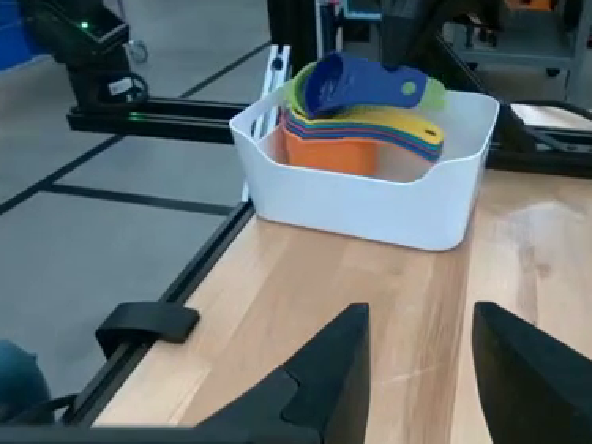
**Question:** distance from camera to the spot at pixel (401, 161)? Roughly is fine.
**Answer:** 407 mm

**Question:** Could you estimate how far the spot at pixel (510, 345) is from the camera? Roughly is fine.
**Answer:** 78 mm

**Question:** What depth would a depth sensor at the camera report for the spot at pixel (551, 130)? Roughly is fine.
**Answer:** 482 mm

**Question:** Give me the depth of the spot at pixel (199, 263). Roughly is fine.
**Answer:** 386 mm

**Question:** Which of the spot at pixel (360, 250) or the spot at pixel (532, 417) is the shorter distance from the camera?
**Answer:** The spot at pixel (532, 417)

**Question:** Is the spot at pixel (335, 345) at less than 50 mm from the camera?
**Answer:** No

